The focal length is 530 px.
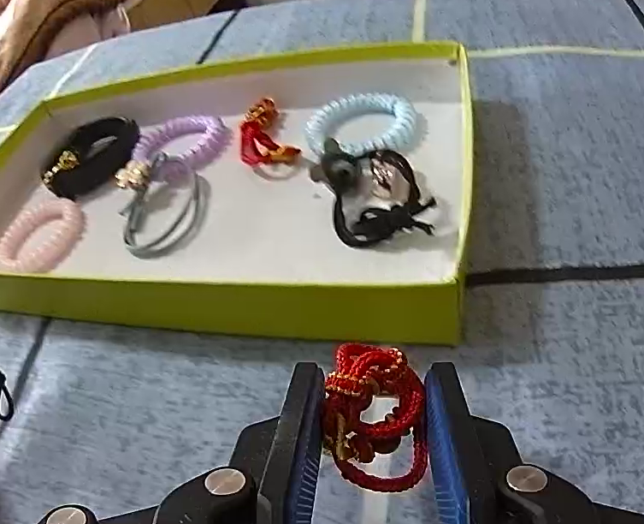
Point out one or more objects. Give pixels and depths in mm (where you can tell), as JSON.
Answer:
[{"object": "green-walled tray", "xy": [203, 304], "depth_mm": 172}, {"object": "red braided cord bracelet", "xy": [378, 411]}]

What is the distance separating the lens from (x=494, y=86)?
0.839ft

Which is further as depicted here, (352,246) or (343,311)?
(352,246)

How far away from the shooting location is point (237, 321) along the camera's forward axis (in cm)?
17.6

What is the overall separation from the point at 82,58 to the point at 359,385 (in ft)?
1.490

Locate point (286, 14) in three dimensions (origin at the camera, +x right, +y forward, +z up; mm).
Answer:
(-30, 368, 186)

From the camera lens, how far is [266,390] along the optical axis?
17.0cm

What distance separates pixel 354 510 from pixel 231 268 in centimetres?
10.8

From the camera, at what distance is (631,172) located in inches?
7.61

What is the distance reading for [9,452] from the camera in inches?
6.72

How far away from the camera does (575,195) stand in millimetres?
194

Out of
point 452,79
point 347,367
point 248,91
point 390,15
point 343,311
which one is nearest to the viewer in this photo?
point 347,367

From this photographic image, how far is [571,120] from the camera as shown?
0.224m

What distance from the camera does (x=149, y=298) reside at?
176 millimetres

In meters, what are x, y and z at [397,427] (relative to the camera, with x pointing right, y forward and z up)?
(0.016, 0.109, -0.036)

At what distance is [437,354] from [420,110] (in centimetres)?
13.7

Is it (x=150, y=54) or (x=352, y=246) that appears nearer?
(x=352, y=246)

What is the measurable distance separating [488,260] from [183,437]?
0.403 feet
